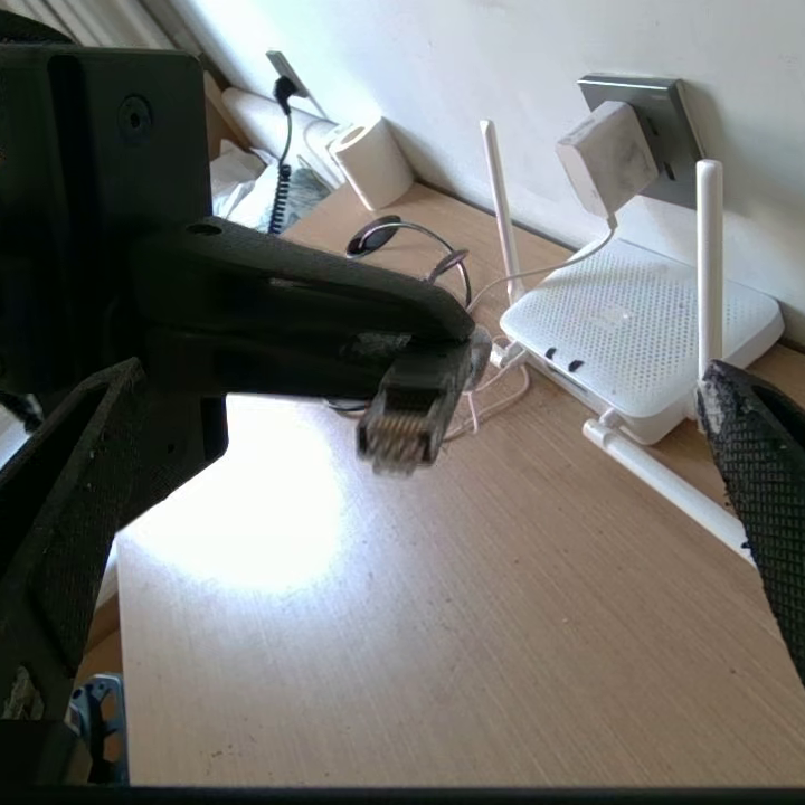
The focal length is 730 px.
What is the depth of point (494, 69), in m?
0.604
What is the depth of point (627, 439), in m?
0.447
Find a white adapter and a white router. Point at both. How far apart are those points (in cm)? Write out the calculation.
White adapter: at (608, 158), depth ≈ 45.0 cm
White router: at (640, 325), depth ≈ 49.0 cm
Difference across the image ≈ 10.6 cm
Depth difference = 49.0 - 45.0 = 4.0 cm
Distance = √(difference across the image² + depth difference²) = √(10.6² + 4.0²) = 11.3 cm
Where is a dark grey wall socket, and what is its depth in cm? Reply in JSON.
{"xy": [662, 113], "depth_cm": 42.4}
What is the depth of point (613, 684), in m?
0.381
